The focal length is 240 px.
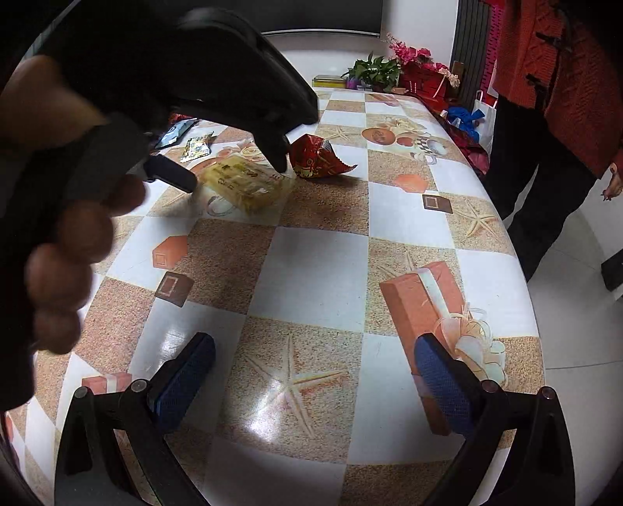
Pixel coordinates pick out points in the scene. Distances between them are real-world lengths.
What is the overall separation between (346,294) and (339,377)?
4.5cm

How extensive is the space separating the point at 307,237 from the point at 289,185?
5.9cm

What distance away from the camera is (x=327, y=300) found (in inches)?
4.97

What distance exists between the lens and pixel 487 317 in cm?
11.4

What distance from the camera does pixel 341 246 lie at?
0.148 meters

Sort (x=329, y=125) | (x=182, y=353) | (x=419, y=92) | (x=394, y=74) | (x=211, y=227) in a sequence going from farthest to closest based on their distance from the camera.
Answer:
1. (x=419, y=92)
2. (x=394, y=74)
3. (x=329, y=125)
4. (x=211, y=227)
5. (x=182, y=353)

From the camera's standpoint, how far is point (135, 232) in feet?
0.521

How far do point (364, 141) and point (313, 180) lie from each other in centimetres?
10.0

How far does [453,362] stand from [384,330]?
0.042 m

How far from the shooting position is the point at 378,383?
0.099 m

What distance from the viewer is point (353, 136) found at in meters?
0.245

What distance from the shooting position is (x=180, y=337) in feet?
0.367

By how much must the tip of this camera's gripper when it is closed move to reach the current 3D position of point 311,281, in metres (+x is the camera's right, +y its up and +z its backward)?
(-0.003, 0.028, -0.004)

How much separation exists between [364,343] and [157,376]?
0.306 feet

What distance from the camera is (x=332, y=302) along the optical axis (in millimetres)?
126

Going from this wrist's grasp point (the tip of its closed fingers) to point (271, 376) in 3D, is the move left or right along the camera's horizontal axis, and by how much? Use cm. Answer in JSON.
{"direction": "left", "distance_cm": 2.1}

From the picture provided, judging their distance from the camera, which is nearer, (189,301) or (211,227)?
(189,301)

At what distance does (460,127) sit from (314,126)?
1.069 m

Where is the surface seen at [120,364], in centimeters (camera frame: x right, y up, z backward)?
(-11.4, -5.7, -9.8)

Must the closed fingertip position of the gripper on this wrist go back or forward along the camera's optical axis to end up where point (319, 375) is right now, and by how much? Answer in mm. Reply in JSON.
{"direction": "back", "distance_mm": 26}

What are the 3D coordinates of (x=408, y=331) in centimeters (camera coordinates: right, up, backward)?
(4.8, -3.4, -11.4)

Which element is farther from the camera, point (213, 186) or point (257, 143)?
point (213, 186)

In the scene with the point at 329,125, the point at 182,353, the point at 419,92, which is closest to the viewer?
the point at 182,353

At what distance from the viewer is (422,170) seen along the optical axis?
0.201m

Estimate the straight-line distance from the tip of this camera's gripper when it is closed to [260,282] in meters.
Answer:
0.042

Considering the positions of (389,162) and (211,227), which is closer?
(211,227)

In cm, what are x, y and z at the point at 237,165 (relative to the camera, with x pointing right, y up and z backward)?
(-6.5, 8.5, -18.4)
